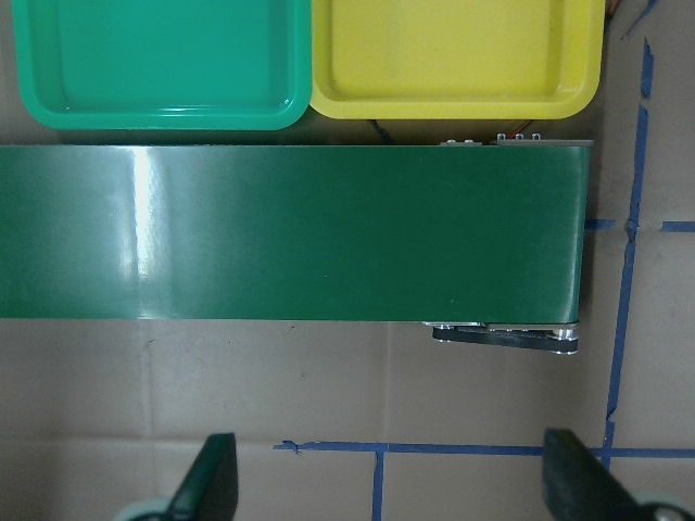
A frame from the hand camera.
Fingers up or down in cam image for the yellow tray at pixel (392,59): up
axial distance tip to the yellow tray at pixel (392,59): 324 millimetres
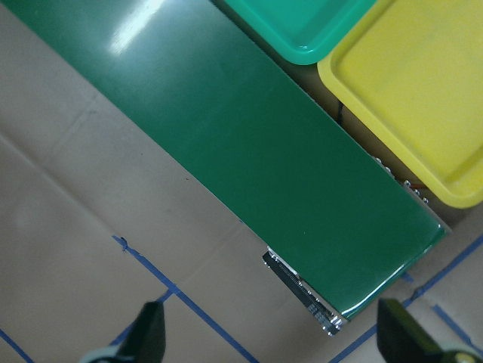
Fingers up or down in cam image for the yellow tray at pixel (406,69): up
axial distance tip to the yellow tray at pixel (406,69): 274 millimetres
